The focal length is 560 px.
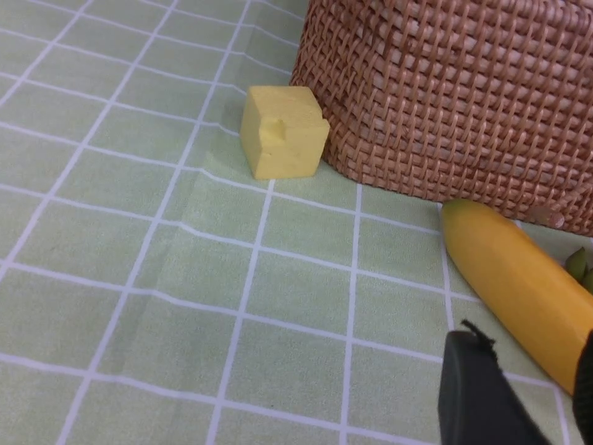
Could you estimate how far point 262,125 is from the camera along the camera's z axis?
27.0 cm

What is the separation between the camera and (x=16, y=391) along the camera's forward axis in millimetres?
189

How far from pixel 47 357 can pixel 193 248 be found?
7.3 centimetres

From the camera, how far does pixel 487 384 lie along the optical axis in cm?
8.8

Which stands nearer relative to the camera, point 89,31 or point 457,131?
point 457,131

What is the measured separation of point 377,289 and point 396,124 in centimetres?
8.2

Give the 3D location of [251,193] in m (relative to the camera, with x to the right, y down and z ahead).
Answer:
(-0.023, -0.014, 0.280)

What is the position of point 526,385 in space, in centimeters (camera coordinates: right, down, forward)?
(10.0, 7.1, 23.9)

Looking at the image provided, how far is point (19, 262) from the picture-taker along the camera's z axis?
0.730 ft

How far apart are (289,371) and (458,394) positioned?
136mm

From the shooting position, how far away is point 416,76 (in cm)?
25.6

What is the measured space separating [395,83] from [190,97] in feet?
0.407

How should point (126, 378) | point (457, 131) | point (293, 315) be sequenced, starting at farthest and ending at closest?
point (457, 131), point (293, 315), point (126, 378)

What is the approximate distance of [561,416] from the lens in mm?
232

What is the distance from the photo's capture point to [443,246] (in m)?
0.286

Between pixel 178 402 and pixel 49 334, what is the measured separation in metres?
0.053

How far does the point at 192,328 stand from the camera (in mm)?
220

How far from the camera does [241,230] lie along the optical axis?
0.261m

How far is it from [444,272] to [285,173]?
0.312ft

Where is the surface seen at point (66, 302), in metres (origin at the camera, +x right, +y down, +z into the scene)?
(-0.087, 0.030, 0.215)

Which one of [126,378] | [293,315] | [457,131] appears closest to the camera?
[126,378]

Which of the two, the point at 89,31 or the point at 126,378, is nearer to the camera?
the point at 126,378
